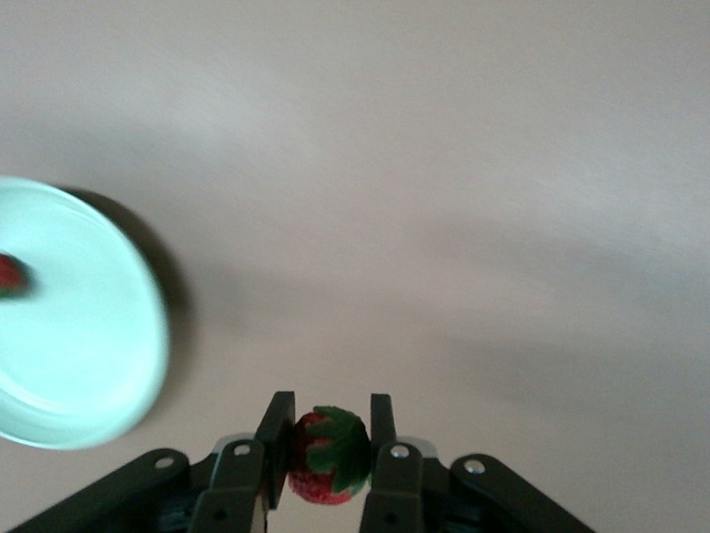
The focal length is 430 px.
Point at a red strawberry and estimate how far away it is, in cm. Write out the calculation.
Location: (13, 282)
Edge pixels: (13, 258), (13, 294)
Size in pixels = 294 - 258 = 36 px
Real size ≈ 2.7 cm
Distance from the camera = focal length * real size / size in pixels = 430 * 2.7 / 36 = 32.2 cm
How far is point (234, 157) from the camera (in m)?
0.288
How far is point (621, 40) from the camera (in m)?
0.252
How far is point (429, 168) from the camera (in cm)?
27.7
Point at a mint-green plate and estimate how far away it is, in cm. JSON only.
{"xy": [84, 338], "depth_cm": 31.7}
